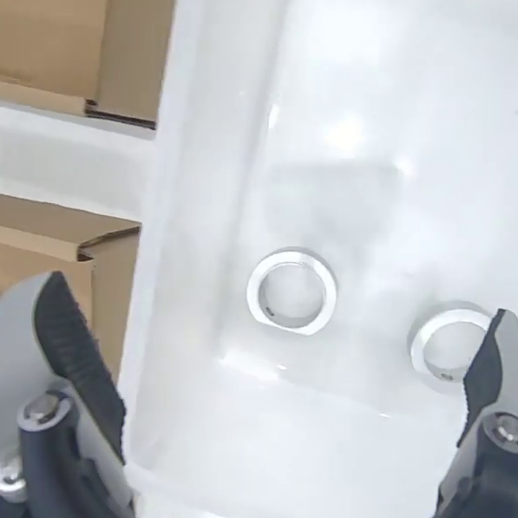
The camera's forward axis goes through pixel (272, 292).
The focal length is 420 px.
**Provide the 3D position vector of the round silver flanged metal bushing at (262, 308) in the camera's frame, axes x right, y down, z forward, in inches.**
(-0.4, 0.3, 9.2)

